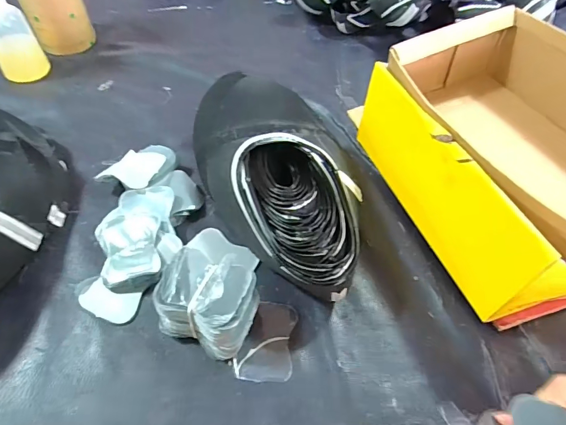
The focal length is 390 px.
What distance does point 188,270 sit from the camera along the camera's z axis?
1.144ft

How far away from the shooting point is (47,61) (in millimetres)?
608

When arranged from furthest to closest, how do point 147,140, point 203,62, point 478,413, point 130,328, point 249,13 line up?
1. point 249,13
2. point 203,62
3. point 147,140
4. point 130,328
5. point 478,413

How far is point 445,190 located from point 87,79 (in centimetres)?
55.5

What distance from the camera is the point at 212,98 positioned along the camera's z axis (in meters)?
0.451

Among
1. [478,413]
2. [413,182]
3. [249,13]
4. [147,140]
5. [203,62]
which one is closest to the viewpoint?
[478,413]

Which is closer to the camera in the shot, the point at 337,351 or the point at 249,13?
the point at 337,351

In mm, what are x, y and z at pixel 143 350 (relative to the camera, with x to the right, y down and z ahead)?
(-129, 128, 359)

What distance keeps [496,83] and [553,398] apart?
404 mm

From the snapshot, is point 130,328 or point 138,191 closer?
point 130,328

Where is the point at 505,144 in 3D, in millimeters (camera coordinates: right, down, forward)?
(260, -79, 452)

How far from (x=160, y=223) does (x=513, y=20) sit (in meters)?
0.483

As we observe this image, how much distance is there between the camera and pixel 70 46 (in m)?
0.635

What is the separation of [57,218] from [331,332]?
0.324 m

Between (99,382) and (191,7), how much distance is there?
0.692m

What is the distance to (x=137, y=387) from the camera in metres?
0.342

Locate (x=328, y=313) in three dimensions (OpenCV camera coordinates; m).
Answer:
(0.046, 0.101, 0.388)

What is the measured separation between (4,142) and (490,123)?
54.6cm

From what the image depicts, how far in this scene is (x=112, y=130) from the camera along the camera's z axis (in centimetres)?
53.2

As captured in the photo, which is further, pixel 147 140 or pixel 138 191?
pixel 147 140

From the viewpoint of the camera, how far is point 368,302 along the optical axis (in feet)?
1.300

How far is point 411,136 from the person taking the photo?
0.413 m

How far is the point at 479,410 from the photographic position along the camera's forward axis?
335 mm
